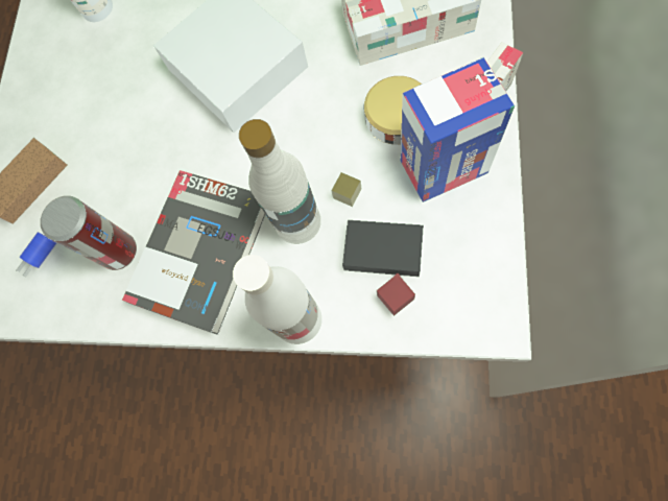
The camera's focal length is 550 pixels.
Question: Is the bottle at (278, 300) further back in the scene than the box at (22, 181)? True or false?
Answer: False.

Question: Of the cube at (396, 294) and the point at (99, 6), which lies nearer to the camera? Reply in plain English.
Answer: That's the cube at (396, 294).

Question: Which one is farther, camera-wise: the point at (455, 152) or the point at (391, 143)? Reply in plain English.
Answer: The point at (391, 143), it's more distant.

